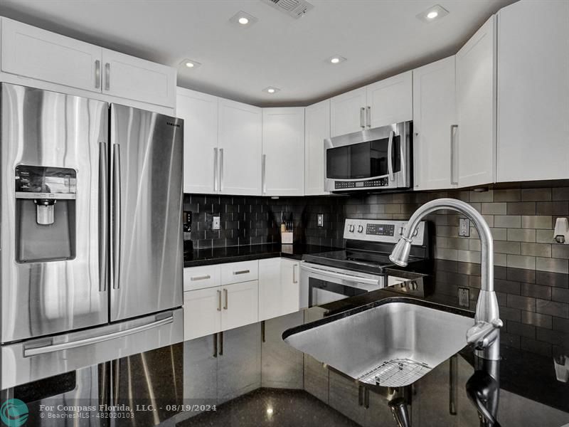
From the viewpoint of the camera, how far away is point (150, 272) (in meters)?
1.95

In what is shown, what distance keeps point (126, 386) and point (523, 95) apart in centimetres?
191

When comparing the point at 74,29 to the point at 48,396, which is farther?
the point at 74,29

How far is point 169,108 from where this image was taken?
91.0 inches

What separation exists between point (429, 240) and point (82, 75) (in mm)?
2648

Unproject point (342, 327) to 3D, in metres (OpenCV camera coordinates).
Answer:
(0.19, 0.37, 1.05)

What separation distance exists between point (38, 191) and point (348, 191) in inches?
83.4

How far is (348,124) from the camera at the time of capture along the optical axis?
9.13 ft

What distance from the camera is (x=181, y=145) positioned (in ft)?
7.00

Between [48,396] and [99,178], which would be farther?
[99,178]

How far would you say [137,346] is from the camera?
6.28 feet

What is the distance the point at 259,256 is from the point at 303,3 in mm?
1930

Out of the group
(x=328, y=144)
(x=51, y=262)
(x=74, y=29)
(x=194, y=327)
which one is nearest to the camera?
(x=51, y=262)

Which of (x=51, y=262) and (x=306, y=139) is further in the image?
(x=306, y=139)

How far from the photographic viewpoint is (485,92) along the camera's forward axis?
1693 mm

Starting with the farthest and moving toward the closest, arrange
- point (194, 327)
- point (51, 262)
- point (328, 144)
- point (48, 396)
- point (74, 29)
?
1. point (328, 144)
2. point (194, 327)
3. point (74, 29)
4. point (51, 262)
5. point (48, 396)

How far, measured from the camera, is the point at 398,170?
7.72 feet

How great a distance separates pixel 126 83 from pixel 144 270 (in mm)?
1230

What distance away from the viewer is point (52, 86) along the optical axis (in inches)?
72.4

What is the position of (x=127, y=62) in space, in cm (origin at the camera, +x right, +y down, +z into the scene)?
(-104, -100, 212)

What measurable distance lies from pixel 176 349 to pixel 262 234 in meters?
2.76

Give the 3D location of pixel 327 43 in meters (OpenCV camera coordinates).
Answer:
(0.29, -1.14, 2.15)

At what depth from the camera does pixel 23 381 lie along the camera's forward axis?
5.22ft
